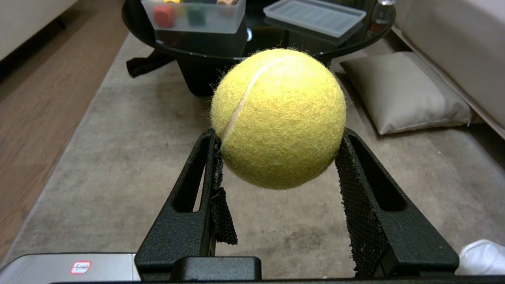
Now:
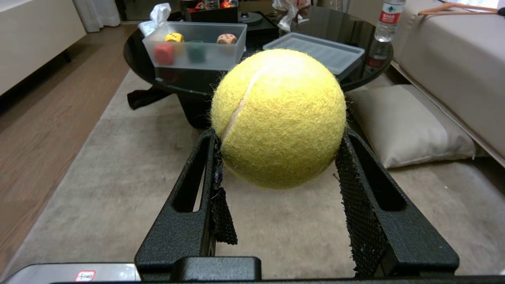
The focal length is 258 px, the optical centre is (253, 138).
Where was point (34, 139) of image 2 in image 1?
[37, 107]
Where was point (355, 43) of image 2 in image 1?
[359, 7]
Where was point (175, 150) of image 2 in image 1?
[176, 117]
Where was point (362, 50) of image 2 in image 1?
[364, 13]
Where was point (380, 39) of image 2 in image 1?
[383, 2]
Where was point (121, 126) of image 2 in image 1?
[122, 93]
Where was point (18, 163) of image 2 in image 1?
[23, 129]
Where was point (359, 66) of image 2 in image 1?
[360, 30]
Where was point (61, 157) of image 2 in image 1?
[65, 124]
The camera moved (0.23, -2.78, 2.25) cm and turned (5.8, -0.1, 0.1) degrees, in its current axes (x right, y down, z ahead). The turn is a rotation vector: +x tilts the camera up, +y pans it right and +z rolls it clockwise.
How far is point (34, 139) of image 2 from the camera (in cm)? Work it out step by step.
Same point in image 1: (37, 107)
Lens distortion: small
With the camera's turn undone = (37, 107) rotated by (-5.8, 0.1, -0.1) degrees = (39, 134)
Shift in x = 39 - 34 = 5 px, too small to triangulate
Depth by eye: about 113.8 cm
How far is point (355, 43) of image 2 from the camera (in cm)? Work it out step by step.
Same point in image 1: (359, 7)
Lens distortion: small
With the camera's turn undone = (359, 7) rotated by (-5.8, 0.1, -0.1) degrees = (355, 38)
Shift in y = 38 - 43 = -5 px, too small to triangulate
Depth by eye: about 88.3 cm
